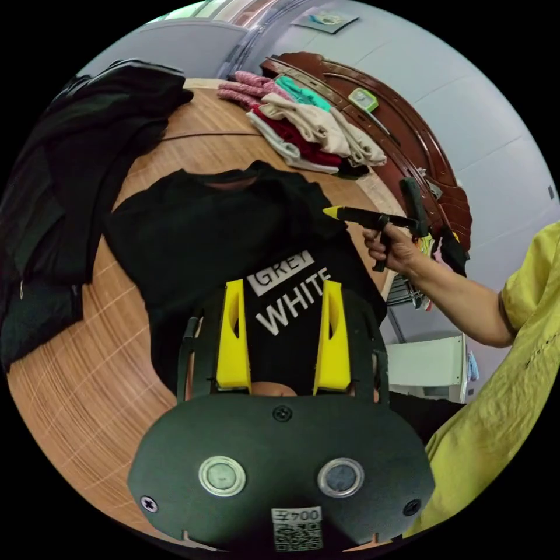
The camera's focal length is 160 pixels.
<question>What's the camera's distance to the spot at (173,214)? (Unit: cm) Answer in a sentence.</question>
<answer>The spot at (173,214) lies at roughly 24.2 centimeters from the camera.</answer>
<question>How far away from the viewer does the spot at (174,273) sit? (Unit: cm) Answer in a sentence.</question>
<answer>The distance from the camera to the spot at (174,273) is 22.5 centimeters.</answer>
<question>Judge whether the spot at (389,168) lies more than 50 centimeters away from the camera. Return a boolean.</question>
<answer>True</answer>
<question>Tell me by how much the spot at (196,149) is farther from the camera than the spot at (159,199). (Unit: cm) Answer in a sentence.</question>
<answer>Compared with the spot at (159,199), the spot at (196,149) is farther from the lens by 8.0 centimeters.</answer>
